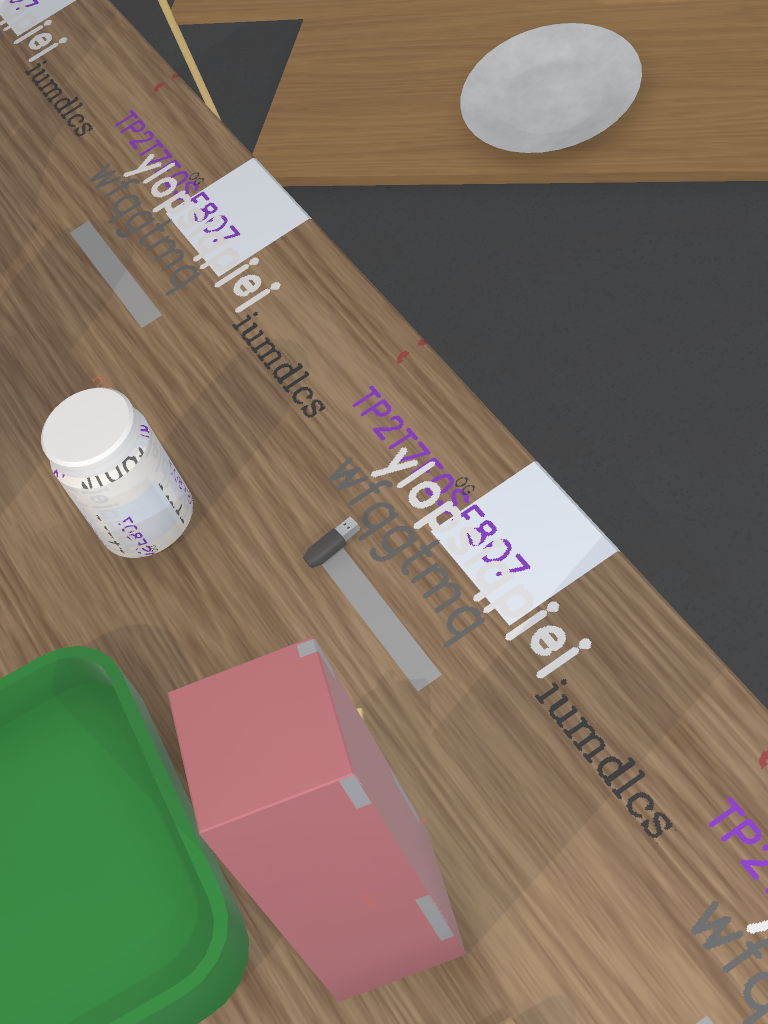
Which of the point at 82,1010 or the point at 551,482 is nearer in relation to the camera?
the point at 82,1010

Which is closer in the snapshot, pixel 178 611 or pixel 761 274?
pixel 178 611

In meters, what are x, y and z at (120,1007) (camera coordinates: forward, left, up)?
(0.897, 0.135, -0.253)

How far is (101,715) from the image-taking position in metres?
1.003

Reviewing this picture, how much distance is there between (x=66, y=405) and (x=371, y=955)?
37.0 centimetres

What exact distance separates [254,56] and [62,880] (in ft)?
5.483

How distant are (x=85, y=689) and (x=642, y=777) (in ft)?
1.080

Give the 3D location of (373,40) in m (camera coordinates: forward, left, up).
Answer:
(2.330, 0.014, 0.626)

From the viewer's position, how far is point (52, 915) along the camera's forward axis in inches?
36.91

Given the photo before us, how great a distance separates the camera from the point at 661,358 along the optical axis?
1.921m

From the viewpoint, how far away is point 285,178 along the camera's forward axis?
87.62 inches

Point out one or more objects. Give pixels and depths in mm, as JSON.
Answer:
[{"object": "plug", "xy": [330, 543], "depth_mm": 1020}]

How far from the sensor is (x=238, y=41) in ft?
7.975

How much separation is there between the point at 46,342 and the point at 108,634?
25.2cm

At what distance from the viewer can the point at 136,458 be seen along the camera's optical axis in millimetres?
1002

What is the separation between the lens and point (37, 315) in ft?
3.972

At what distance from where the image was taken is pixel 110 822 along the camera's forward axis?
961 millimetres

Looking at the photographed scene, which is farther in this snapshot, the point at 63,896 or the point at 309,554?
the point at 309,554
